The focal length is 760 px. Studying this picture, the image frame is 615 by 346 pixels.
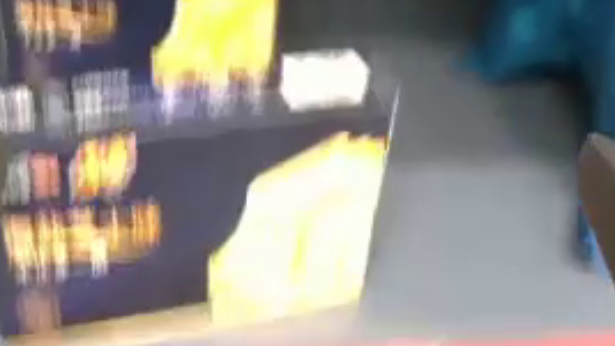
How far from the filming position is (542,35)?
450 mm

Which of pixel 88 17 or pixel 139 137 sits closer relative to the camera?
pixel 139 137

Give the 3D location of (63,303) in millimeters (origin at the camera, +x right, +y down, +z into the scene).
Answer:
(-93, 50, 278)

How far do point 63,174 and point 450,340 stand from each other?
0.545 ft

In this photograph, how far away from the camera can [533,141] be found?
16.65 inches

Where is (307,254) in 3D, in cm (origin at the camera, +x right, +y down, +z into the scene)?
(-0.1, 3.3, 30.2)

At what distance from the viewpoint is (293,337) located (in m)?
0.30

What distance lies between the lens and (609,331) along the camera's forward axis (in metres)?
0.32

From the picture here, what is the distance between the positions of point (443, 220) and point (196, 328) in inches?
5.24

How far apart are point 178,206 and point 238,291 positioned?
0.05 meters

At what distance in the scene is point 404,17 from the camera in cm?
54.7

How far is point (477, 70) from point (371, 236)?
0.570 feet

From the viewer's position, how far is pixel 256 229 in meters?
0.29

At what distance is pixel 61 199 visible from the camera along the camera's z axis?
0.830 ft

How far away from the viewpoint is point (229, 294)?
0.30 meters

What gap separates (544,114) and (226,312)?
0.24 metres

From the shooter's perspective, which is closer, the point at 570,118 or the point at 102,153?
the point at 102,153

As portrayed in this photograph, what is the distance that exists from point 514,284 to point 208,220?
5.63 inches

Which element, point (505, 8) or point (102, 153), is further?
point (505, 8)

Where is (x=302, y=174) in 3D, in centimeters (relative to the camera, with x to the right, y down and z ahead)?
(-0.3, 0.1, 27.8)

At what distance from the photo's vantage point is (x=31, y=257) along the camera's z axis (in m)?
0.26
